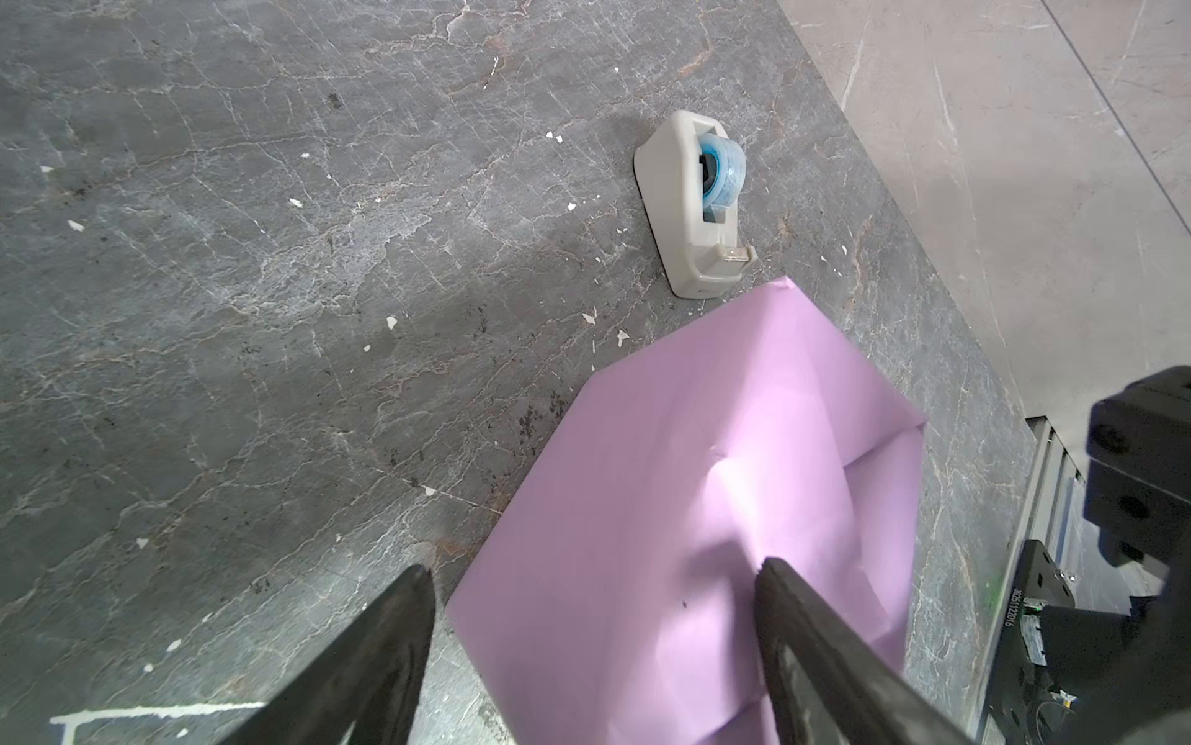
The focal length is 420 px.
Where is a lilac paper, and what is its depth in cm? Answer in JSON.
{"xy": [738, 448], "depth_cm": 10.0}
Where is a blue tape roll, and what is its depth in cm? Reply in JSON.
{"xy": [721, 151], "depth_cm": 27.6}
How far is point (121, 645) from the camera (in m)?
0.134
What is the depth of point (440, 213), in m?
0.233
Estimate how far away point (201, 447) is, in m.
0.157
